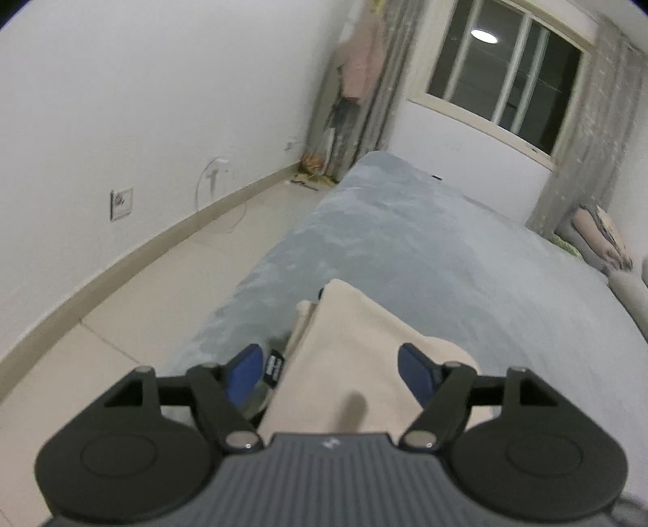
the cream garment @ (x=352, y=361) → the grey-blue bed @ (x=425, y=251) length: 42.4 centimetres
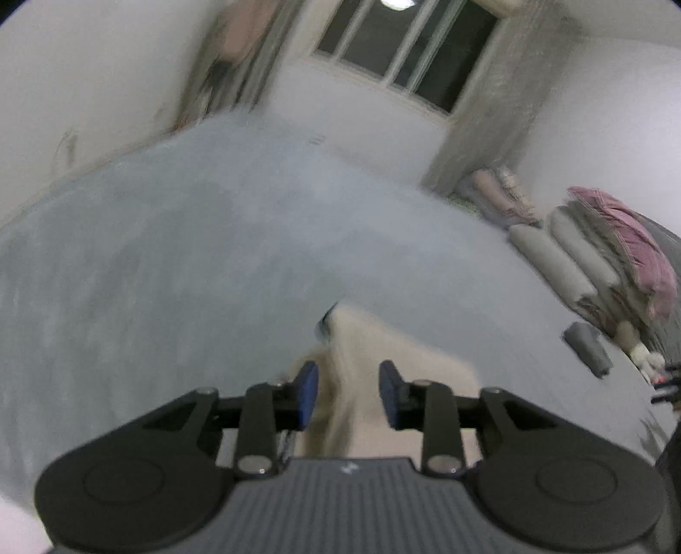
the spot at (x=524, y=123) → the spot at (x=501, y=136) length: 31.7 centimetres
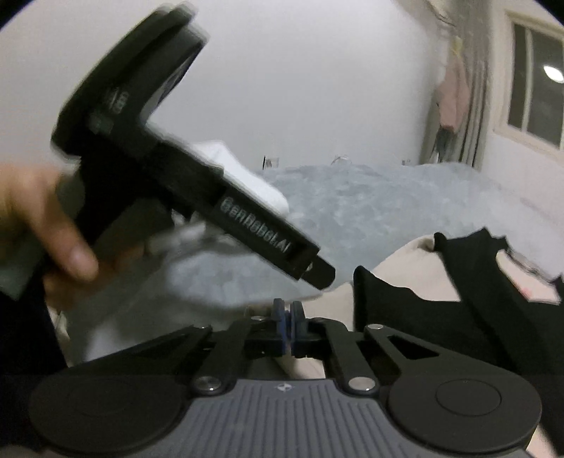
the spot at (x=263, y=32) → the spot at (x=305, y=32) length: 24.7 centimetres
